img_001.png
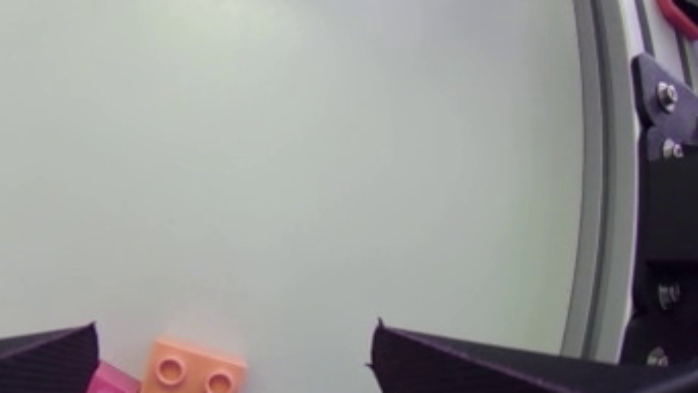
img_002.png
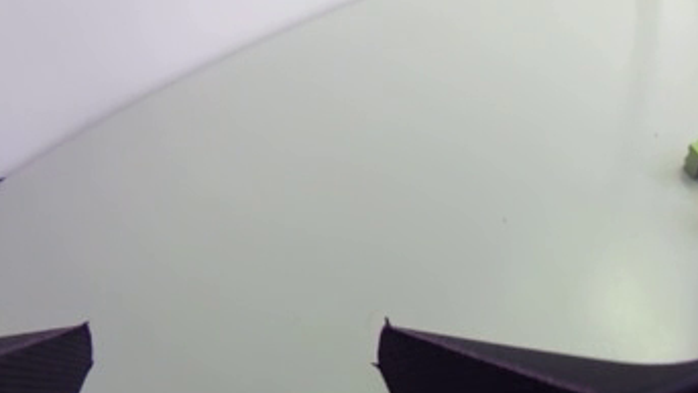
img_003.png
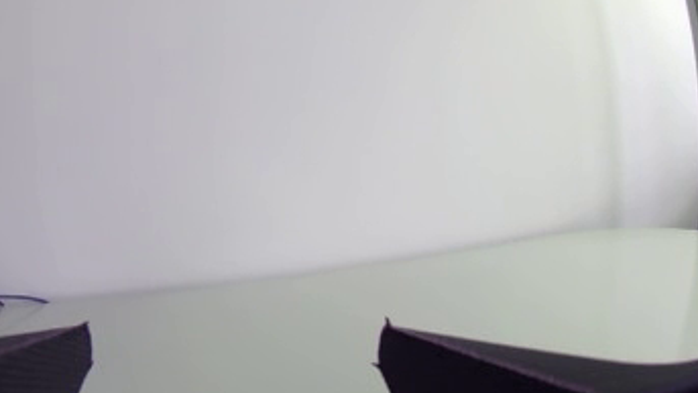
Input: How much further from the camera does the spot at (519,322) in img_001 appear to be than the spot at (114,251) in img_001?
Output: 40 millimetres
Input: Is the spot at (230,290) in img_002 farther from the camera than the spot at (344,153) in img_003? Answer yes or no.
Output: No
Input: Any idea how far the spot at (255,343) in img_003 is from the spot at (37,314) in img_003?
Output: 395 millimetres
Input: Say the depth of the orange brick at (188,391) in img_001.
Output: 129 millimetres
